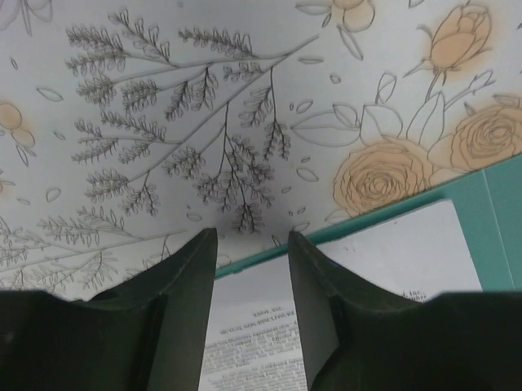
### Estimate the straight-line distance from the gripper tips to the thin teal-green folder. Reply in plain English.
The fingertips are 10.0 centimeters from the thin teal-green folder.

